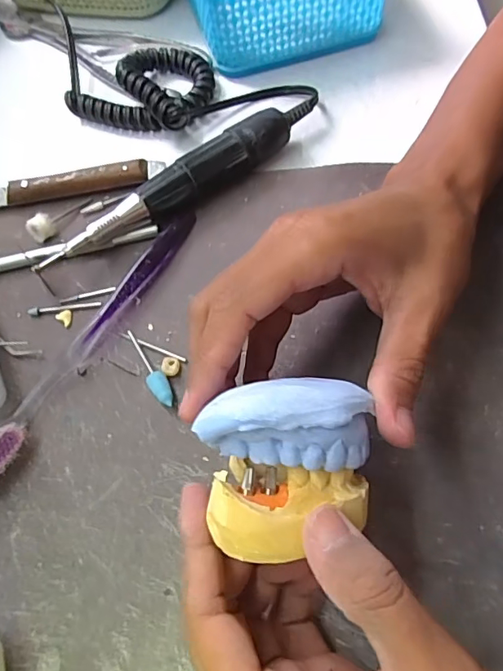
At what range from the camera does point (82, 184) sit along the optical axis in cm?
32.2

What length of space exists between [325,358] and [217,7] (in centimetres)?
24.0

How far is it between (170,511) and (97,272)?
147mm

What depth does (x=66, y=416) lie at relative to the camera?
0.858 feet

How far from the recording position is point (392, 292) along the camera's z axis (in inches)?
7.88

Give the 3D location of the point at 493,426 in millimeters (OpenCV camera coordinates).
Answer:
(114, 43, 239)

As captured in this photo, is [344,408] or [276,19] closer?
[344,408]

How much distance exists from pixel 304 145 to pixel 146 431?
211mm

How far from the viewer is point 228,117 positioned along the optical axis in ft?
1.173

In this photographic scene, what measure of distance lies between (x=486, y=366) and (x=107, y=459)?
0.193 m

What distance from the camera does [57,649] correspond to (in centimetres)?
21.4

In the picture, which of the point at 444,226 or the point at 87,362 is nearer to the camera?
the point at 444,226

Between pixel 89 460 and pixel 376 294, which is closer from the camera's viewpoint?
pixel 376 294

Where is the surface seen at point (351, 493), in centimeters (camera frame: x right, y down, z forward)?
(3.5, 5.5, 17.6)

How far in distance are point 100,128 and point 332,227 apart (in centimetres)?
24.4

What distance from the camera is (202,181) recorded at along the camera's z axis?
11.90 inches

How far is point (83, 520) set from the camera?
0.236m

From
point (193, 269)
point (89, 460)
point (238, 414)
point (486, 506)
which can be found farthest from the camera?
point (193, 269)

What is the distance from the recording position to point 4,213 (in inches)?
12.73

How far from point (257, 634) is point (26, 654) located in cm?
10.2

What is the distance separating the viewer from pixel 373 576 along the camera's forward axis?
0.146 m

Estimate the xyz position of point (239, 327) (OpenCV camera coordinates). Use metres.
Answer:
(-0.004, -0.003, 0.181)

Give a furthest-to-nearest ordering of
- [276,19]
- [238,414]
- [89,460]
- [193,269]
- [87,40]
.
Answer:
[87,40], [276,19], [193,269], [89,460], [238,414]
